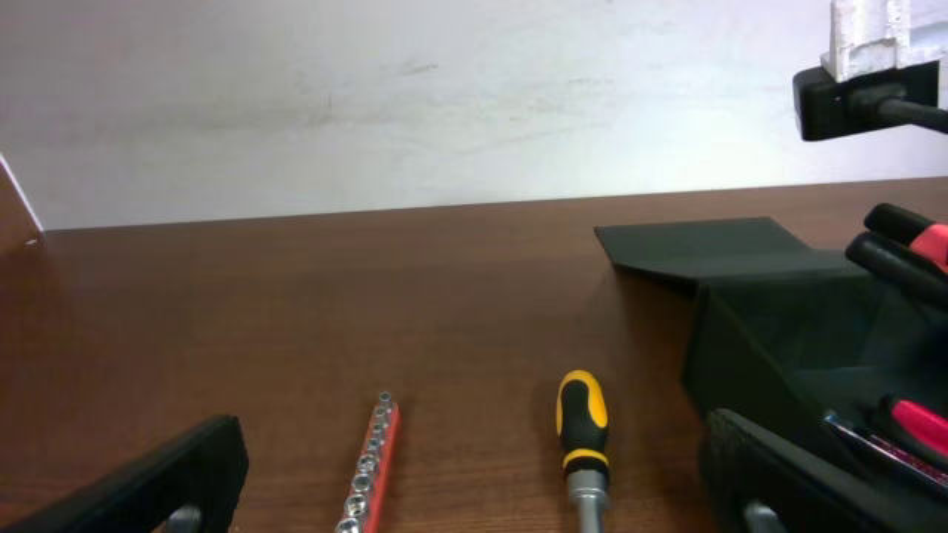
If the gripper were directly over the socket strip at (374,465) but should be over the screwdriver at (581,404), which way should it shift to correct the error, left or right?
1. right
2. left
1
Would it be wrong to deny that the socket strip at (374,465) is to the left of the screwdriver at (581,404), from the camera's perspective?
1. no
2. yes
2
